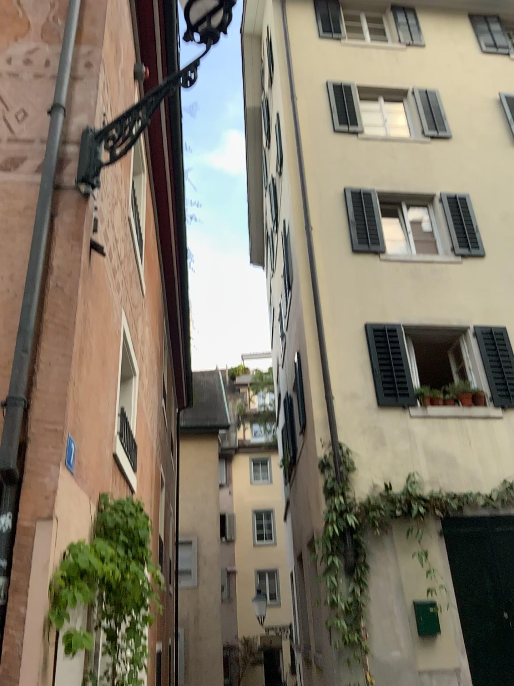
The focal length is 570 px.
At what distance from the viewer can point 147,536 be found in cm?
399

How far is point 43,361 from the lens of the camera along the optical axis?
276 centimetres

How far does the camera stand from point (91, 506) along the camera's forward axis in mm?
3541

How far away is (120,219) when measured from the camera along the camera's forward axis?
4.14 m

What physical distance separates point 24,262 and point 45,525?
1401 millimetres

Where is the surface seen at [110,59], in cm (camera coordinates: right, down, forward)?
(-101, -192, 392)

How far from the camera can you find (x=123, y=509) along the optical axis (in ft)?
12.5

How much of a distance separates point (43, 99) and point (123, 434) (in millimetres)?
2270

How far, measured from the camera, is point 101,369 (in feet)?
12.9

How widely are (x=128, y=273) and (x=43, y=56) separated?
1534mm

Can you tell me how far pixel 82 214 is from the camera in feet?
10.9

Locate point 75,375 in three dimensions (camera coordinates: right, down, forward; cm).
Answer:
(-95, 18, 299)

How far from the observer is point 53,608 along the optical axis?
2744mm

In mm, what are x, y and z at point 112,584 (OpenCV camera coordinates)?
(-826, 1377, 3262)

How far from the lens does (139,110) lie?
3.27 m
